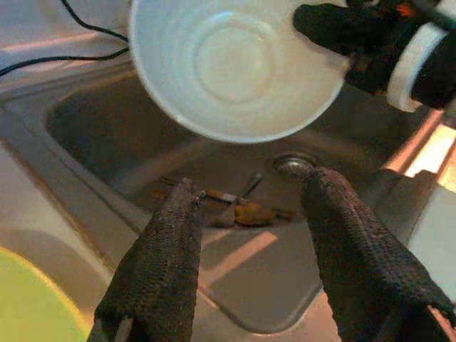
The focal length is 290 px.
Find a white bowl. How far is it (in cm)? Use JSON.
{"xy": [229, 67], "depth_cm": 26.3}
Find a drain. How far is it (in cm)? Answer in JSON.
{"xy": [290, 165], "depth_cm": 55.9}
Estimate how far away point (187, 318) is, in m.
0.069
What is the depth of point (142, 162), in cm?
47.0
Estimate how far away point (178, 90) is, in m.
0.242
